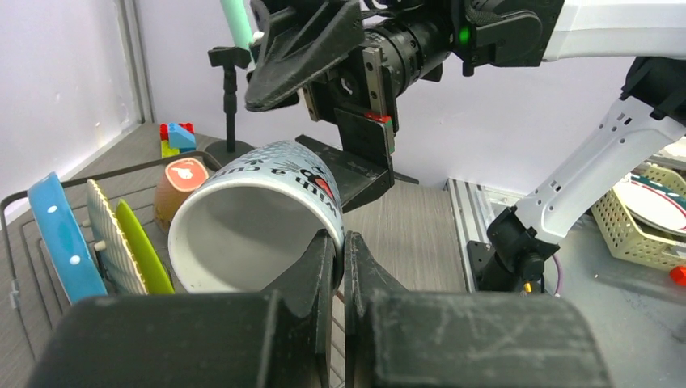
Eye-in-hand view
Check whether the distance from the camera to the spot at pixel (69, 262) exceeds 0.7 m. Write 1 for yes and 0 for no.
0
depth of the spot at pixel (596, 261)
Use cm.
~68.1 cm
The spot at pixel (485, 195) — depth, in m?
~0.800 m
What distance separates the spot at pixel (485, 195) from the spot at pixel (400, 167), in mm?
~203 mm
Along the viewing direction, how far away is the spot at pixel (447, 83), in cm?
~70.0 cm
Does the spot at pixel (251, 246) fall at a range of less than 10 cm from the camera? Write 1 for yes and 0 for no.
0
